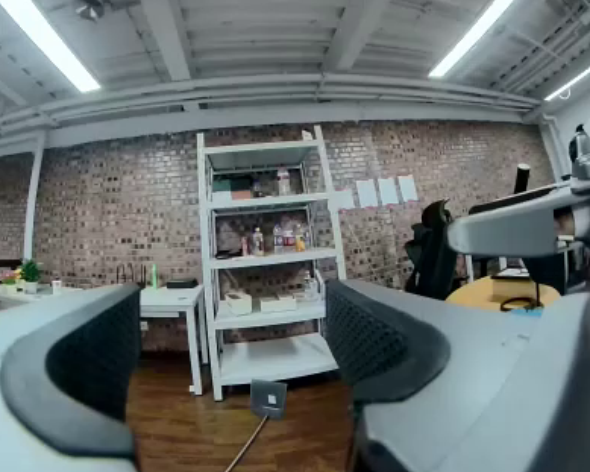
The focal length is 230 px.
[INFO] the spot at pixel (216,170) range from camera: 2.11 m
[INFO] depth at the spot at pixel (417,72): 2.51 m
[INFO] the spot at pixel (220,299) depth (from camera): 2.12 m
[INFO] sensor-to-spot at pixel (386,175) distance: 2.61 m
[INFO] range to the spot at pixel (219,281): 2.13 m
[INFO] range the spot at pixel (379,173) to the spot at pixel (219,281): 2.08 m
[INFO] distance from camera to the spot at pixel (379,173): 2.59 m
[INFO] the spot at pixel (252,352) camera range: 1.93 m
